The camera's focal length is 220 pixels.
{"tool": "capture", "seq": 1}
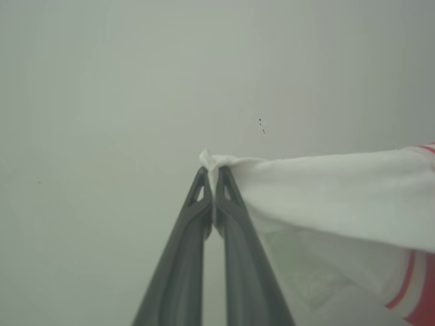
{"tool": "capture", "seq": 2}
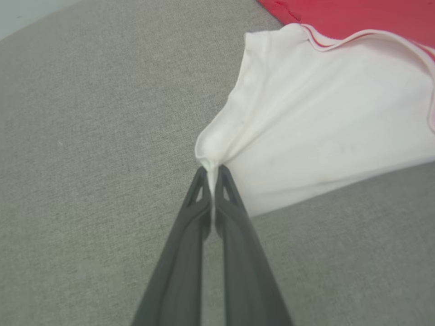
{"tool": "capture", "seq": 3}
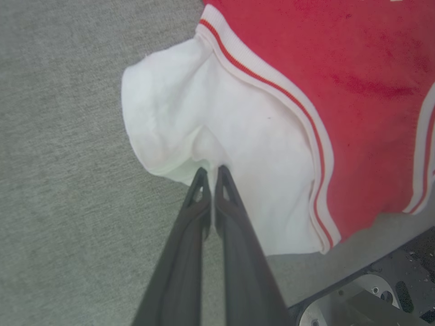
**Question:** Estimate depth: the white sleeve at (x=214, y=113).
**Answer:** 12.6 centimeters.

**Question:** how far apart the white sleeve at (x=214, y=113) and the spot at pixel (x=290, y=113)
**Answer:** 4.7 centimeters.

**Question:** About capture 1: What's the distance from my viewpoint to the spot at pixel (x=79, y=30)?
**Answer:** 45.9 centimeters.

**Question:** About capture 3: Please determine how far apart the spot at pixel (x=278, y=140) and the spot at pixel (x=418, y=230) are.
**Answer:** 14.9 centimeters.

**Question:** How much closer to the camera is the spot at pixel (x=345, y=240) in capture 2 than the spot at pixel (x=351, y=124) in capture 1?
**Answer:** 34.3 centimeters.

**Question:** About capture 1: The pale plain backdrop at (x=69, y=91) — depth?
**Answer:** 48.5 centimeters.

